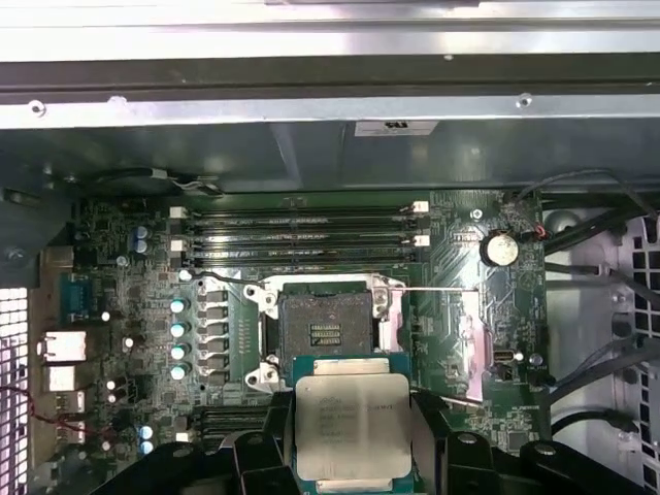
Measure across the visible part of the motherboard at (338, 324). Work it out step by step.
Physical size: about 30.1 cm
Opposite edges: (48, 340), (545, 314)
Apparent size = sqrt((545 - 48)^2 + (340 - 314)^2) = 498 px
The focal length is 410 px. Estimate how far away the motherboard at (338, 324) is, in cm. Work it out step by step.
Depth = focal length * physical size / apparent size = 410 * 30.1 / 498 = 24.8 cm
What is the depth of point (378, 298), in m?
0.26
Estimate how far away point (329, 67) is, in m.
0.12
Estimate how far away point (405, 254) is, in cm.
26.0
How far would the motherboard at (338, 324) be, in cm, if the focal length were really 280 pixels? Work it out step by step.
Depth = focal length * physical size / apparent size = 280 * 30.1 / 498 = 16.9 cm
